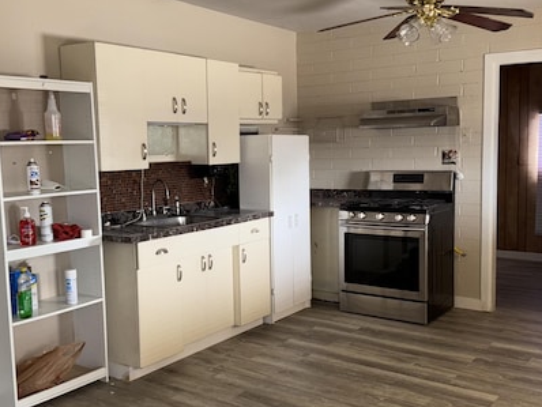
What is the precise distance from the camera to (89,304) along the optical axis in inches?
145

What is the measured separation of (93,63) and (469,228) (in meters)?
3.43

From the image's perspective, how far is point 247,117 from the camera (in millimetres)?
4964

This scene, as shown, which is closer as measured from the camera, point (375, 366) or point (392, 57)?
point (375, 366)

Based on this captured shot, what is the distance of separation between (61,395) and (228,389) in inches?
38.6

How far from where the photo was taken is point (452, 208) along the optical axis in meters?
5.34

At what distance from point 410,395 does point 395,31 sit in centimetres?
218

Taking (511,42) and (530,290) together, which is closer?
(511,42)

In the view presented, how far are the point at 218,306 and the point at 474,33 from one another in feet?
10.2

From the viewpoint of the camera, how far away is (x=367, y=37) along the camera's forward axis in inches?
224

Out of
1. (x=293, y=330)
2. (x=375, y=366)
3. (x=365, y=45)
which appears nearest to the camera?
(x=375, y=366)

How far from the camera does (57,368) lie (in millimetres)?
3565

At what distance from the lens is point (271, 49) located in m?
5.70

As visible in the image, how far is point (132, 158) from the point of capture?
3915mm

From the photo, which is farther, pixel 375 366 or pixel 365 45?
pixel 365 45

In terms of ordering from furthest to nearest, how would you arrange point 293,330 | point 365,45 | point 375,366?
point 365,45, point 293,330, point 375,366

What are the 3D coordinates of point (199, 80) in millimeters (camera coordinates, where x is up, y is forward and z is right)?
(879, 4404, -514)

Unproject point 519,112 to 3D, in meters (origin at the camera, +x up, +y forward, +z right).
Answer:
(1.06, 7.28, 2.89)

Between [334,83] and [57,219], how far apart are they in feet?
10.2

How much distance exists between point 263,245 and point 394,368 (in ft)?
4.56

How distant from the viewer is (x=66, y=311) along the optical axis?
140 inches

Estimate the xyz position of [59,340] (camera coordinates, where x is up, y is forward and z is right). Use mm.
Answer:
(-886, 3894, -1363)

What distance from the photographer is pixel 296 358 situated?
13.7ft
